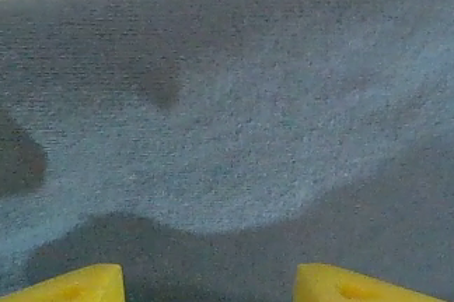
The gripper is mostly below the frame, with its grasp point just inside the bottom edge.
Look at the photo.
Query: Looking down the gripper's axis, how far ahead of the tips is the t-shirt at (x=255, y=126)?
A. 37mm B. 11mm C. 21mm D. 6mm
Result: A
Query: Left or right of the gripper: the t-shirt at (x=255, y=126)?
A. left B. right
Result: B
